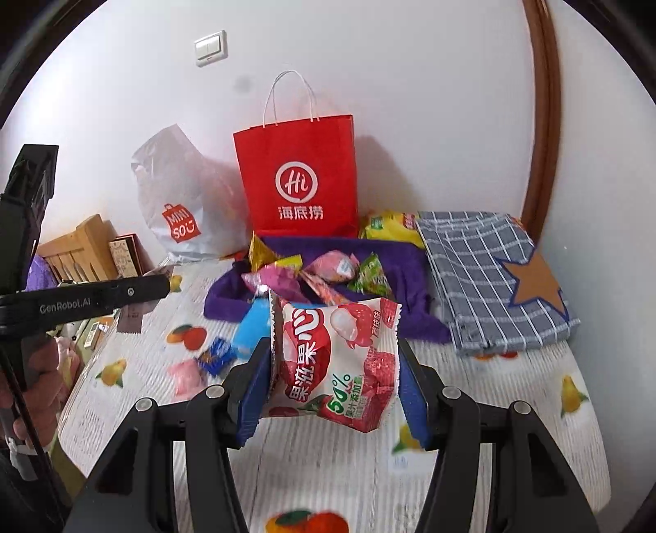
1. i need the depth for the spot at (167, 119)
It's about 471 millimetres away.
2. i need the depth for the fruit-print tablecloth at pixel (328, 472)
It's about 207 millimetres away.
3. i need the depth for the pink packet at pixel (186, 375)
It's about 285 millimetres away.
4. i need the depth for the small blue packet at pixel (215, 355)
It's about 321 millimetres away.
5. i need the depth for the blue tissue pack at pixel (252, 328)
It's about 302 millimetres away.
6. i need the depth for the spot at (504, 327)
It's about 304 millimetres away.
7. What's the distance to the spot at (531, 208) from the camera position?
Roughly 490 millimetres.
